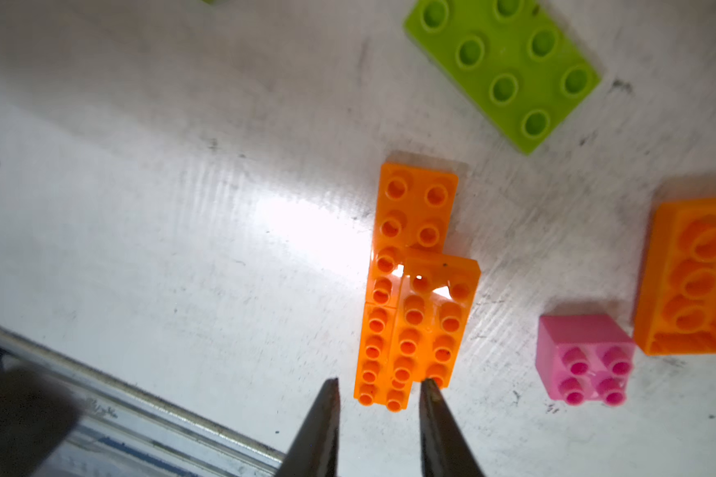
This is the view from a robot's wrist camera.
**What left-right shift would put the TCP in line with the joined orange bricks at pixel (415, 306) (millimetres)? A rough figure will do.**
14mm right

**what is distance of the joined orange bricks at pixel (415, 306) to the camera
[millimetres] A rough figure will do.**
119mm

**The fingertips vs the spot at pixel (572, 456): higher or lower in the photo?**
higher

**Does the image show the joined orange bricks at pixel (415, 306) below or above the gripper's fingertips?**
above

